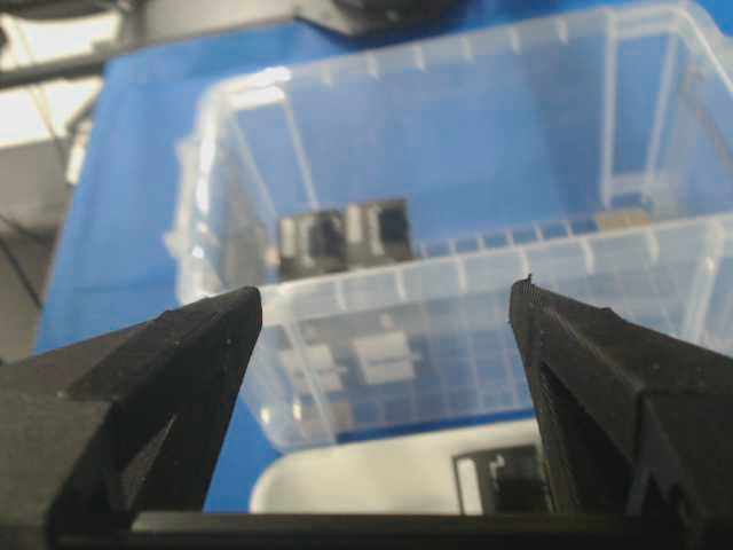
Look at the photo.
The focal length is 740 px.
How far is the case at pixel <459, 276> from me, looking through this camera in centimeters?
Roughly 36.0 centimetres.
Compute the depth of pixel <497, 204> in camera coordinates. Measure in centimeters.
Roughly 58.2 centimetres.
